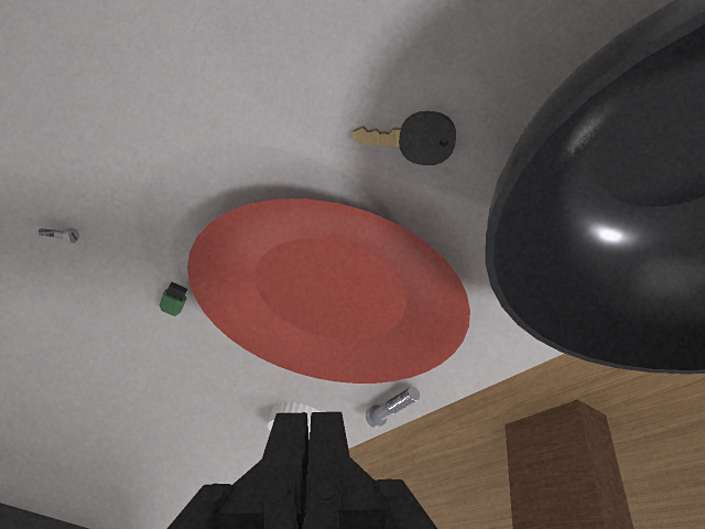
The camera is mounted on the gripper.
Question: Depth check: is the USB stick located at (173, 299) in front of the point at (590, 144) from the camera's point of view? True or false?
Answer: False.

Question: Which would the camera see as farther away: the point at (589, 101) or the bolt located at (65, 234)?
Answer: bolt located at (65, 234)

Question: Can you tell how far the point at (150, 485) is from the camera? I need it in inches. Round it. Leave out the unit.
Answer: 30

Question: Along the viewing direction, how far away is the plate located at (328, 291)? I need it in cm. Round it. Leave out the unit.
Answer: 28

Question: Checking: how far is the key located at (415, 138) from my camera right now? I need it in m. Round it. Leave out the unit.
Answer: 0.19

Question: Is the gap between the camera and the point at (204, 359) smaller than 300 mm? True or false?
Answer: False.

